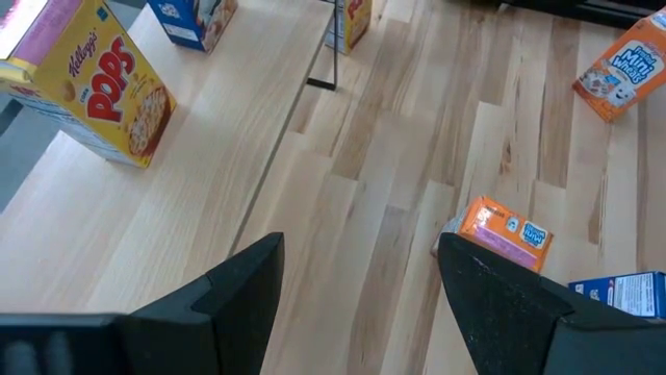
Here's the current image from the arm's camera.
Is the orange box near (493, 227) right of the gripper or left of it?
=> right
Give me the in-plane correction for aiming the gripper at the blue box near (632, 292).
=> right: 10.2 in, then down: 5.3 in
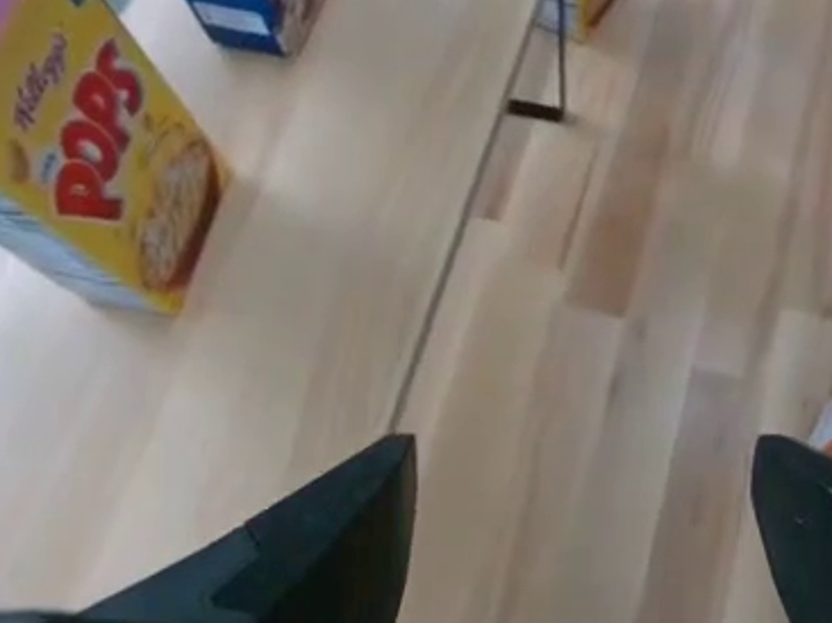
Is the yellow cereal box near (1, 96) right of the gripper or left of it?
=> left
